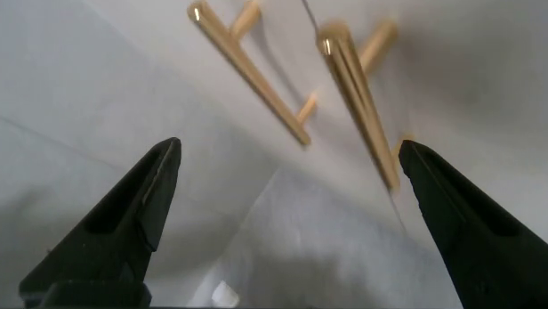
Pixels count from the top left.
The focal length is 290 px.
Operator: Camera-to-pixel (239, 135) range?
Robot: It's 814 mm away.
Operator: What distance is pixel (94, 75) from the camera at?
Robot: It's roughly 527 mm from the lens.
Operator: Which is the far one, pixel (131, 72) or pixel (286, 277)?
Robot: That would be pixel (286, 277).
Operator: Estimate the true distance between pixel (384, 244) and pixel (94, 75).
Robot: They're about 748 mm apart.
